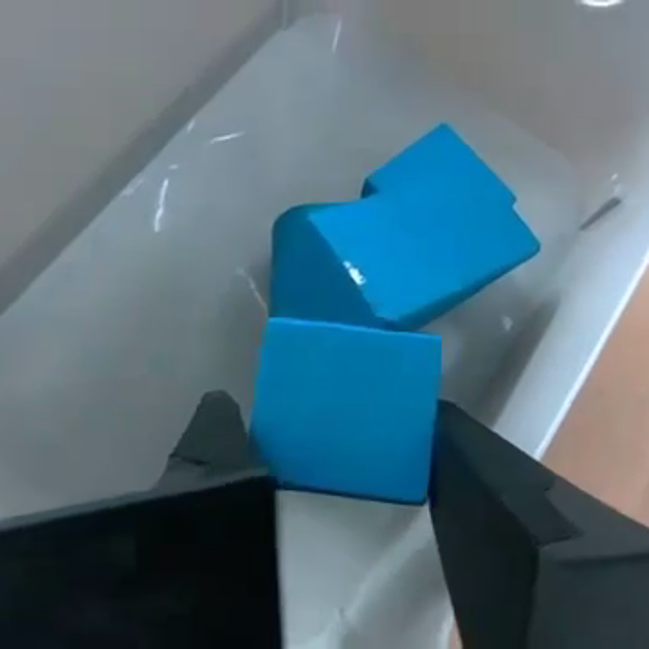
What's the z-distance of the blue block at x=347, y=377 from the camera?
Roughly 3.7 in.
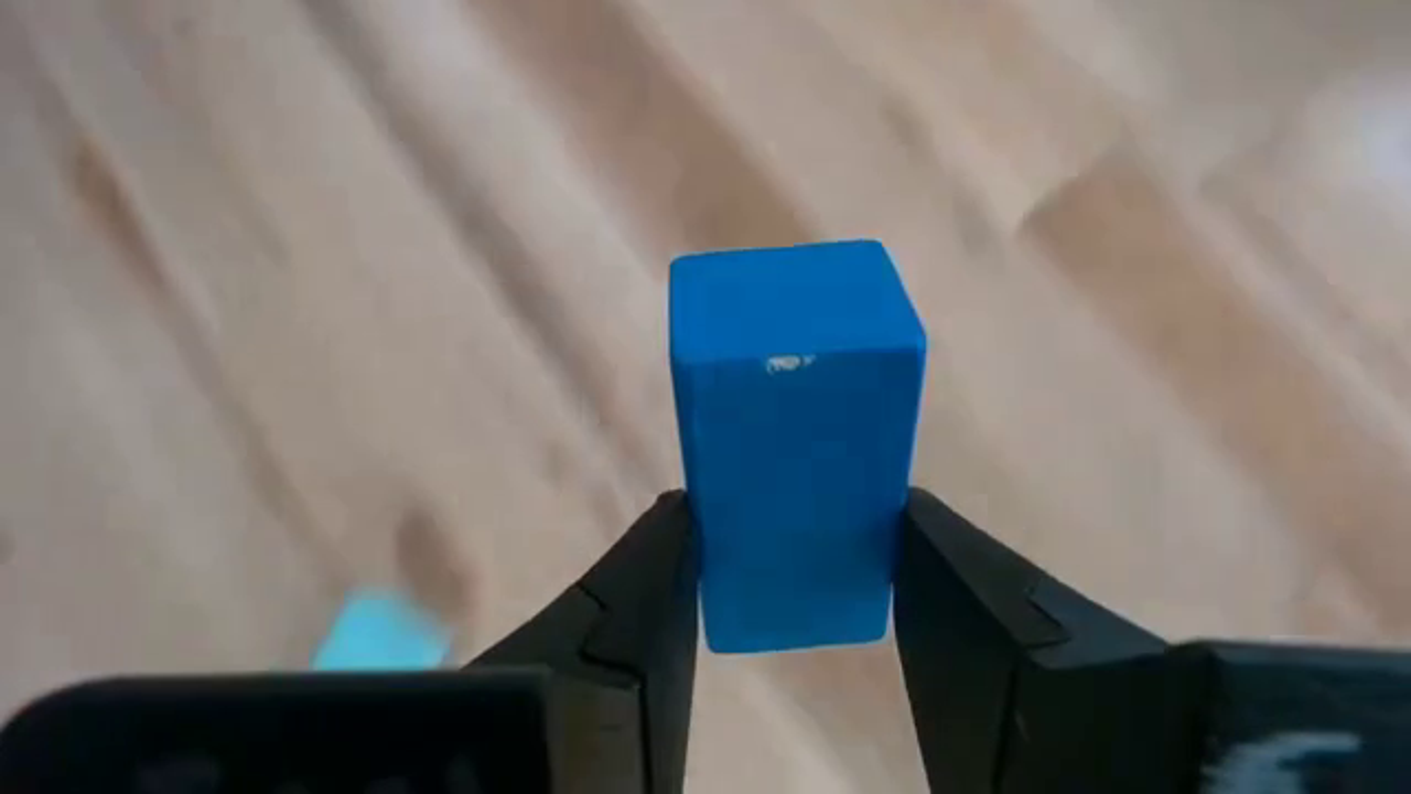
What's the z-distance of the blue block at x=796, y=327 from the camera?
Roughly 3.3 in.
